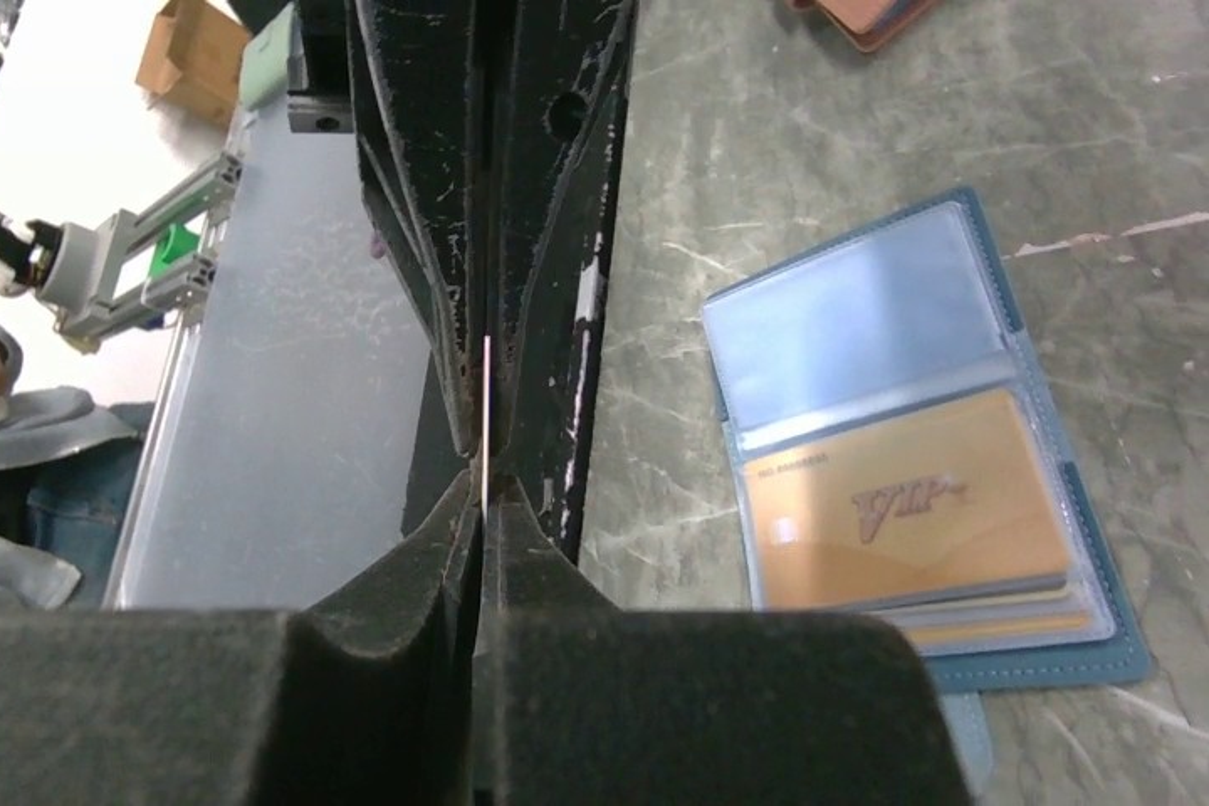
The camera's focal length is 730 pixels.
- range the tan card at (x=904, y=511) to the blue card holder at (x=904, y=286) (mm): 75
